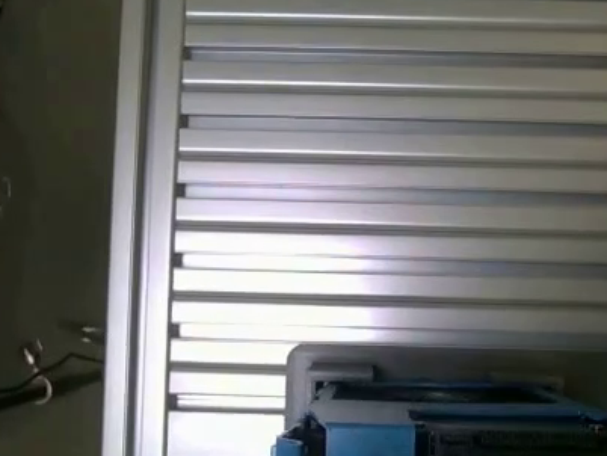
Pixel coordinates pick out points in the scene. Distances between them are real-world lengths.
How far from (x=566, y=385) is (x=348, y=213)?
0.153 meters

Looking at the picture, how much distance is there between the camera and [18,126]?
1.260 meters

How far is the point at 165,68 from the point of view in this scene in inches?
14.21

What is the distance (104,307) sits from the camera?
1178 millimetres

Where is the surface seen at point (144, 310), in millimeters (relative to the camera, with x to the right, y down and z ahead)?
(-90, 48, 347)

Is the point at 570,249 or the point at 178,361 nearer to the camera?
the point at 570,249

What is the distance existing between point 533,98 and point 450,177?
65mm

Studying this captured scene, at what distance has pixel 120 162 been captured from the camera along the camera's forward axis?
356mm

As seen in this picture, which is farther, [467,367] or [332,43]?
[332,43]

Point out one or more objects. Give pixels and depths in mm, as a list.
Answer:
- disk (482,449): 166 mm

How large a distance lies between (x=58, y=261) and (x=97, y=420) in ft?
1.048

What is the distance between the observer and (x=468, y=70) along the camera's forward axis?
0.338 m

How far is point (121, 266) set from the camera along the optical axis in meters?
0.348

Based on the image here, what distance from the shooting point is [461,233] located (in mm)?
326

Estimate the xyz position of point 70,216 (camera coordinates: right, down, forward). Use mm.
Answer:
(-454, -20, 1213)

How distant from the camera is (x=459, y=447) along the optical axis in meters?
0.166

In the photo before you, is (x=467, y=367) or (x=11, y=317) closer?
(x=467, y=367)

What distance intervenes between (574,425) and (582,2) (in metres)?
0.258
